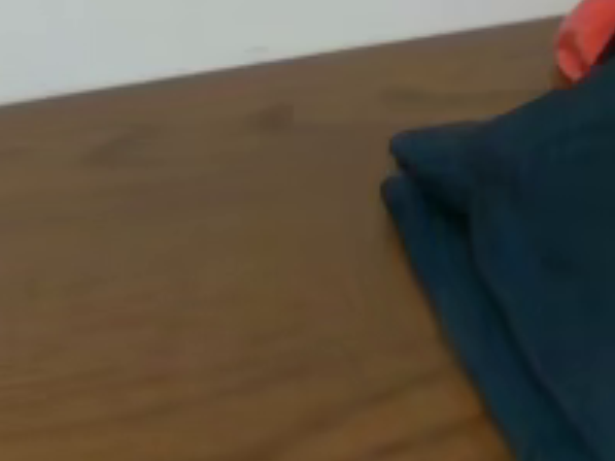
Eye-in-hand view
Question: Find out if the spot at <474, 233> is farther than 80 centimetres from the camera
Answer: No.

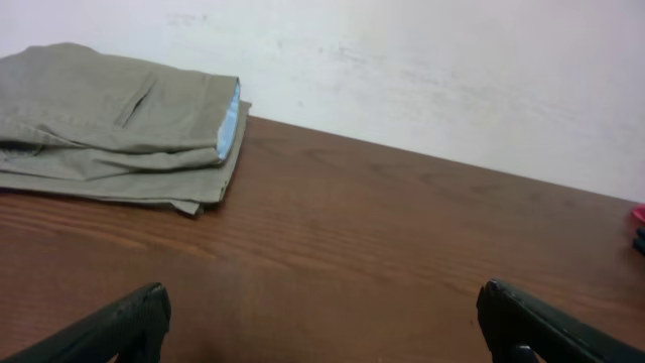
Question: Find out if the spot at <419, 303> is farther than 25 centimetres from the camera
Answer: Yes.

